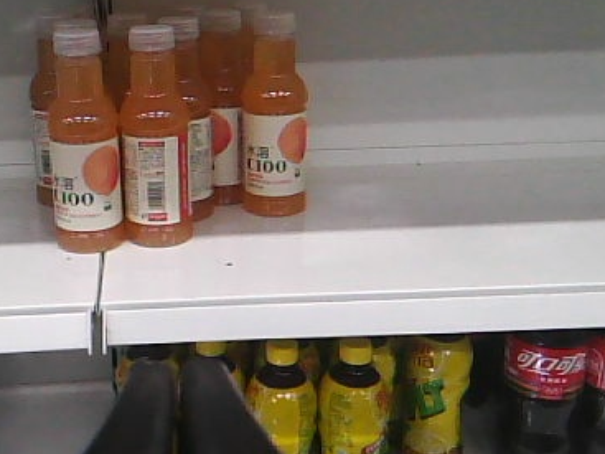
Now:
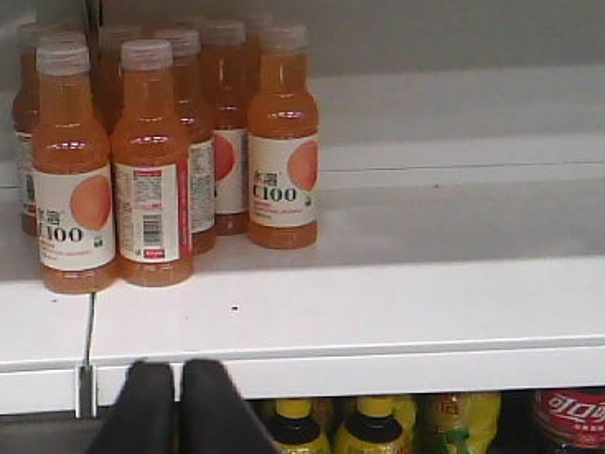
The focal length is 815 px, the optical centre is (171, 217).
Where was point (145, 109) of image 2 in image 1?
[150, 87]
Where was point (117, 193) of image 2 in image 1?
[125, 163]
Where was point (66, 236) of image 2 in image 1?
[79, 201]
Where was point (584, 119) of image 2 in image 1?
[554, 103]
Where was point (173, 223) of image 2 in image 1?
[175, 190]
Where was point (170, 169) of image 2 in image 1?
[172, 140]
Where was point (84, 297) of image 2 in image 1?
[95, 256]
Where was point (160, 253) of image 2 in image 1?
[163, 216]
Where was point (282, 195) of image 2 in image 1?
[274, 167]
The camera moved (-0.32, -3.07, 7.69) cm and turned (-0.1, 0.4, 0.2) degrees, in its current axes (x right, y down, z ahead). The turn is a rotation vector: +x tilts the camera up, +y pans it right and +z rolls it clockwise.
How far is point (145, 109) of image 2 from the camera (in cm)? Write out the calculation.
In image 1: (150, 87)
Lens distortion: small
Without the rotation = (150, 87) rotated by (0.1, -0.4, -0.2) degrees = (144, 86)
Shift in y = 86 - 109 = -23 px
Pixels from centre = 86 - 217 = -131 px
Depth = (focal length · move down - pixels from centre · move ahead) / shift = (815 · (-3.07) - (-131) · 7.69) / (-23) = (-2502.05 - (-1007.39)) / (-23) = -1494.66 / (-23) = 65.0 cm
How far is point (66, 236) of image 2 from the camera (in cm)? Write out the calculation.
In image 1: (79, 201)
Lens distortion: small
Without the rotation = (79, 201) rotated by (0.1, -0.4, -0.2) degrees = (73, 200)
Shift in y = 200 - 236 = -36 px
Pixels from centre = 200 - 217 = -17 px
Depth = (focal length · move down - pixels from centre · move ahead) / shift = (815 · (-3.07) - (-17) · 7.69) / (-36) = (-2502.05 - (-130.73)) / (-36) = -2371.32 / (-36) = 65.9 cm
